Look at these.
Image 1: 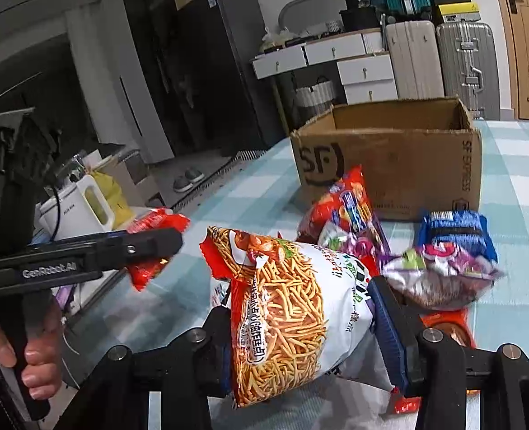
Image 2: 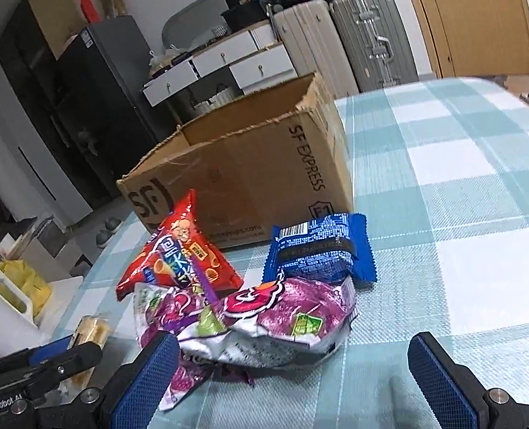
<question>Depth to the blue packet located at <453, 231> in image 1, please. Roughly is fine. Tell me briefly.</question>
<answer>About 8 inches.</answer>
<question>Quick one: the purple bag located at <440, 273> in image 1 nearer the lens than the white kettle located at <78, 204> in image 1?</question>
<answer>Yes.</answer>
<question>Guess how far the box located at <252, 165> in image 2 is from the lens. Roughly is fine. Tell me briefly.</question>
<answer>8 inches, roughly.</answer>
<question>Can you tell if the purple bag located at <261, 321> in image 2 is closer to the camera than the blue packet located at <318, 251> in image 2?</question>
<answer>Yes.</answer>
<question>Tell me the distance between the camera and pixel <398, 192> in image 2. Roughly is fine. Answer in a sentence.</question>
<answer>Pixel <398, 192> in image 2 sits about 9 inches away.</answer>
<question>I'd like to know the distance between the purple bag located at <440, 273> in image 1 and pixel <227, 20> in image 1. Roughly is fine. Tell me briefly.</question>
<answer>approx 84 inches</answer>
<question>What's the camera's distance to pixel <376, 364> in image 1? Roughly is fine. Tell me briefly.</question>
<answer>4 inches.</answer>
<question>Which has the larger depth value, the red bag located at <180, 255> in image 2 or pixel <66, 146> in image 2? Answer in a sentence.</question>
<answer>The farther one is pixel <66, 146> in image 2.</answer>
